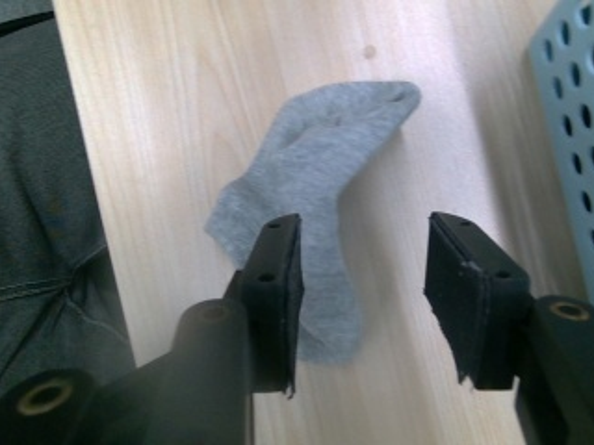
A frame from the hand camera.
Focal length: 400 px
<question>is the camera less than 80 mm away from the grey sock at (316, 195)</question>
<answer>no</answer>
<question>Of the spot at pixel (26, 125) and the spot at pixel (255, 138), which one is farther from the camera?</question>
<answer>the spot at pixel (26, 125)</answer>
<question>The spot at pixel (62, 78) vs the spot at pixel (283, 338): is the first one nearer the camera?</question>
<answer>no</answer>
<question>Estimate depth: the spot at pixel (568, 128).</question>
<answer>147 mm</answer>
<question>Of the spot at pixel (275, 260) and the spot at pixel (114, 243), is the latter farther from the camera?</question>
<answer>yes</answer>
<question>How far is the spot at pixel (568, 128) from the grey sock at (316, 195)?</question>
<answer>101 mm</answer>
